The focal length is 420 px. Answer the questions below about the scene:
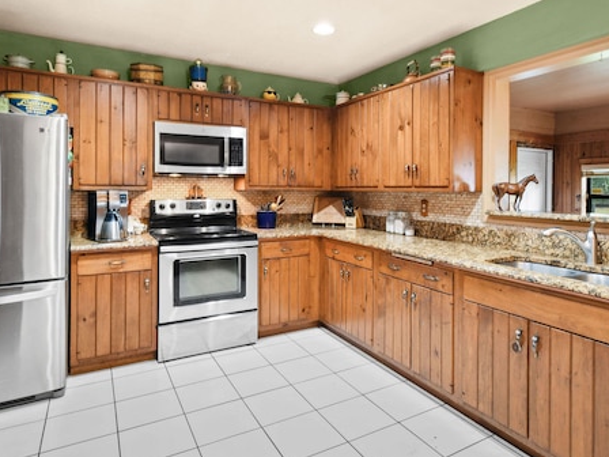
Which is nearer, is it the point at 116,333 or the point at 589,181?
the point at 116,333

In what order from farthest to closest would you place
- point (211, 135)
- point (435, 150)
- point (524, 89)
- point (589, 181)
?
1. point (589, 181)
2. point (524, 89)
3. point (211, 135)
4. point (435, 150)

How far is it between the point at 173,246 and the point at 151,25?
1.67 m

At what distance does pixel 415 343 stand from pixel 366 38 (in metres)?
2.37

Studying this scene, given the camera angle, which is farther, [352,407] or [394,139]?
[394,139]

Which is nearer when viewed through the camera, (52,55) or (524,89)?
(52,55)

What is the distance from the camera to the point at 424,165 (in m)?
3.20

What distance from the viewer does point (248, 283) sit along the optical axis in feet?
11.9

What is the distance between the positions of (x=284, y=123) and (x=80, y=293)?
237 cm

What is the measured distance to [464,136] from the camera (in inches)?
118

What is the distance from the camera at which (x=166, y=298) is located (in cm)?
331

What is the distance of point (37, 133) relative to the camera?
2572 millimetres

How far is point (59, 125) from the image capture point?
2.64 m

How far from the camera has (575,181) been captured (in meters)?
5.62

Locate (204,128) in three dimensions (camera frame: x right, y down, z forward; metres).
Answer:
(-0.90, -0.91, 3.80)

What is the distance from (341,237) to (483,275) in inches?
58.6

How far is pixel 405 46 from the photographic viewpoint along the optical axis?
3.49m

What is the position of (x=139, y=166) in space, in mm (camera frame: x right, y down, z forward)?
(-1389, -523, 3562)

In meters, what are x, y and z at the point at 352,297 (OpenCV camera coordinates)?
(0.41, 0.58, 3.52)

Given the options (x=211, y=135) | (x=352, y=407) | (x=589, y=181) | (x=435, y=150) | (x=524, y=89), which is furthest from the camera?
(x=589, y=181)

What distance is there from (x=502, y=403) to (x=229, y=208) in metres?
2.94

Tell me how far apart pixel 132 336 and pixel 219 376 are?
77 cm

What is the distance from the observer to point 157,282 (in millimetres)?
3284
